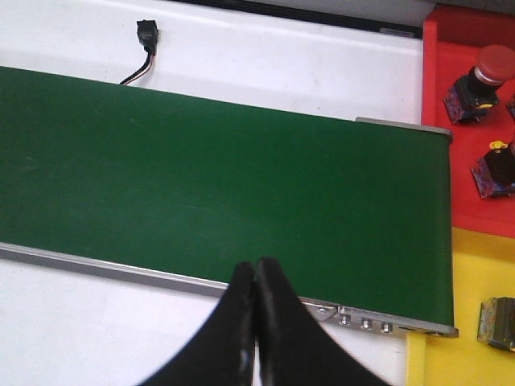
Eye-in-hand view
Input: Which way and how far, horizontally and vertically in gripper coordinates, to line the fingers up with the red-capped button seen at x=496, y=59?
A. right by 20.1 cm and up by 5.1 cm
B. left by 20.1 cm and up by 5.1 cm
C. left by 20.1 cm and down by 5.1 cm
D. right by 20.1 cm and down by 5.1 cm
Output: A
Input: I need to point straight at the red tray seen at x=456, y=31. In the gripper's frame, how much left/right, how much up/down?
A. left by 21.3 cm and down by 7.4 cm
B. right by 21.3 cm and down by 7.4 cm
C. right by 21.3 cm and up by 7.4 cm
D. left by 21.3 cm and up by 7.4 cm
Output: C
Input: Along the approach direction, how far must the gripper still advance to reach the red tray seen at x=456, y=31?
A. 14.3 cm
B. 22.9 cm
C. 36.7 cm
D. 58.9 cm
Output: C
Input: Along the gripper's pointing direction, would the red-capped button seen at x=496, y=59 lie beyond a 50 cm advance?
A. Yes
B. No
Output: B
